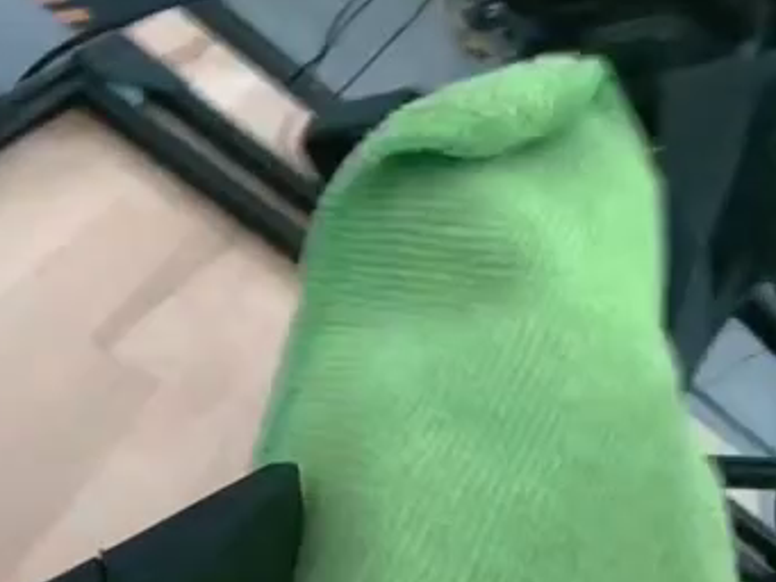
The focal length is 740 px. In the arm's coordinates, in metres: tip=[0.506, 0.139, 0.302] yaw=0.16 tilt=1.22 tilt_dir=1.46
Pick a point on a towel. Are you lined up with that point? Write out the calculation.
Towel: pixel (494, 410)
Where the gripper would land if lowered vertically: (544, 498)
Offset right in the image ≈ -0.014 m
Offset up in the image ≈ 0.005 m
Image right, in the arm's axes = (cos(yaw), sin(yaw)) = (cos(0.16), sin(0.16)) = (0.987, 0.159)
Image up, in the arm's axes = (-sin(yaw), cos(yaw)) = (-0.159, 0.987)
Move = offset right × image right + offset up × image up = -0.014 × (0.987, 0.159) + 0.005 × (-0.159, 0.987) = (-0.015, 0.003) m
Goal = tip + move = (0.506, 0.139) + (-0.015, 0.003) = (0.491, 0.142) m
Distance to move = √((-0.015)² + 0.003²) = 0.015 m
Lined up (within 0.02 m)? 0.015 < 0.02, so yes
